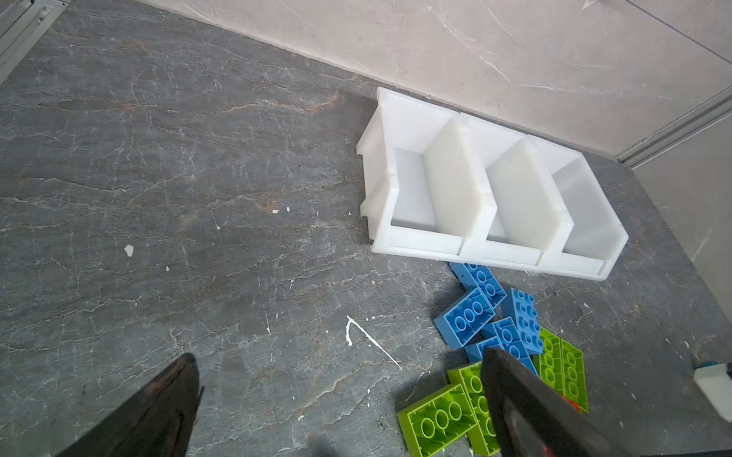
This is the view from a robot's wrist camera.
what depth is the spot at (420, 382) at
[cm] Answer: 29.6 centimetres.
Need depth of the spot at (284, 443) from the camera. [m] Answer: 0.230 metres.
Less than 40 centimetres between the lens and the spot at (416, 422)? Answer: Yes.
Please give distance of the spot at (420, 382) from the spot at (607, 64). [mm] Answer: 629 millimetres.
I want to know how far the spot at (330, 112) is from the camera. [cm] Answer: 40.5 centimetres.
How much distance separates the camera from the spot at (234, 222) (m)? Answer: 0.283 metres.
